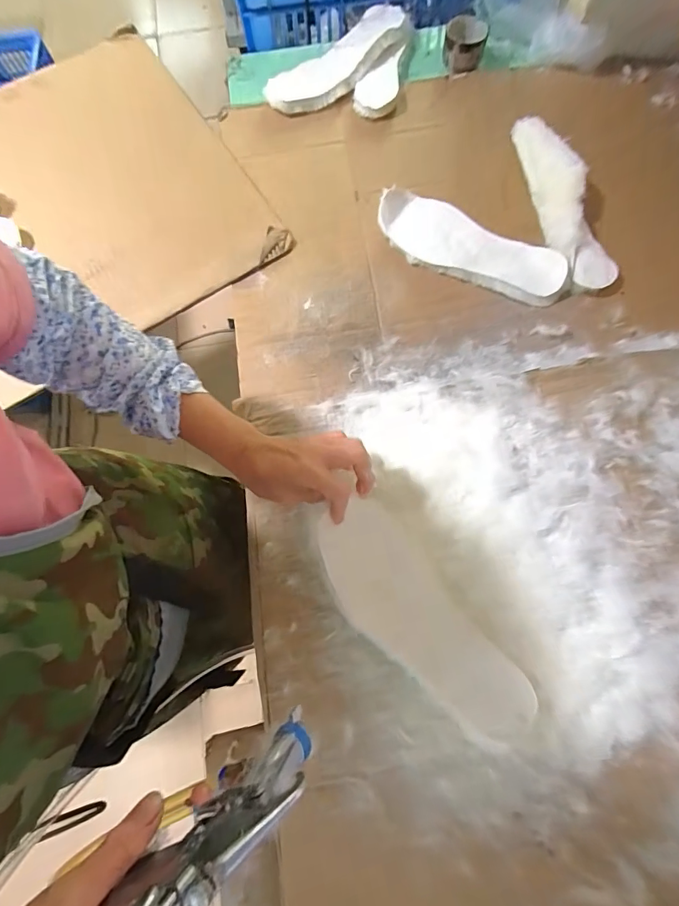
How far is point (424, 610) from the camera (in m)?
0.391
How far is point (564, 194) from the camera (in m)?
0.524
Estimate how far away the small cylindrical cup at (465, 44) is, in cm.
65.3
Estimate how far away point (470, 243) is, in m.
0.535
